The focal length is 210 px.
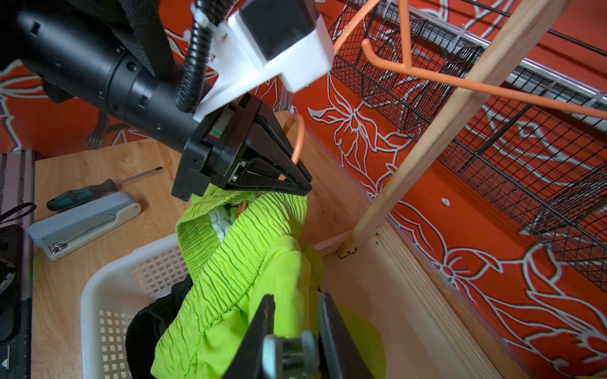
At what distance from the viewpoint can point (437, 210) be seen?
52.0cm

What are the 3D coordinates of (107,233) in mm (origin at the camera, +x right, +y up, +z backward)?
(-386, -92, -431)

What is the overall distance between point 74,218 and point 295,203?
435mm

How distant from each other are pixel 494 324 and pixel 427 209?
0.898 ft

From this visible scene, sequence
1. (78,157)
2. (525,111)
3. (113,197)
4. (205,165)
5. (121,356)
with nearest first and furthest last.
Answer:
1. (205,165)
2. (121,356)
3. (525,111)
4. (113,197)
5. (78,157)

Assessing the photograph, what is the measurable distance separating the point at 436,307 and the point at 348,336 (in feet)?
1.650

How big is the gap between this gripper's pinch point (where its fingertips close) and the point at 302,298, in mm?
55

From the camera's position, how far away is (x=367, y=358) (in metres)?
0.295

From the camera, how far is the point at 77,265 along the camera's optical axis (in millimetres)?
388

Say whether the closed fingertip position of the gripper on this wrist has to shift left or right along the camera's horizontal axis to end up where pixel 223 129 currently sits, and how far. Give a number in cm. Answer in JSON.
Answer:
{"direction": "left", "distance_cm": 4.9}

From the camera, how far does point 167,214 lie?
481mm

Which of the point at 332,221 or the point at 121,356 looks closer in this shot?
the point at 121,356

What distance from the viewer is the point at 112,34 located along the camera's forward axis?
0.130m

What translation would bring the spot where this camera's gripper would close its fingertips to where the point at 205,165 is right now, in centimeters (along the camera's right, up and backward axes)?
(-6.0, 6.2, -4.3)

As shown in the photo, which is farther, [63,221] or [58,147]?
[58,147]

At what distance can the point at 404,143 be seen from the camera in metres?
0.541

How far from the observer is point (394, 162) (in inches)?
22.82

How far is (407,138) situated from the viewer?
53.3cm

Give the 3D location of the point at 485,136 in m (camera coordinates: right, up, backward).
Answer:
(0.355, 0.084, -0.398)

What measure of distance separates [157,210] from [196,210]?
28.0 centimetres

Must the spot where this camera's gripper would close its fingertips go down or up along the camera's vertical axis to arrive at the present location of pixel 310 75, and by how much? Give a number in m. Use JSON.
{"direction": "up", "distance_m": 0.107}

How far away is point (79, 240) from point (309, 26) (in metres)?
0.541

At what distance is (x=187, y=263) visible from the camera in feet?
1.044

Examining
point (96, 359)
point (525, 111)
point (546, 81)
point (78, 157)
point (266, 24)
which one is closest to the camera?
point (266, 24)

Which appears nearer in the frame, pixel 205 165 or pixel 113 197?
pixel 205 165

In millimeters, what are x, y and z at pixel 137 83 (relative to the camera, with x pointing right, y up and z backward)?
(-100, 60, -133)

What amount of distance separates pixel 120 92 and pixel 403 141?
56.3 centimetres
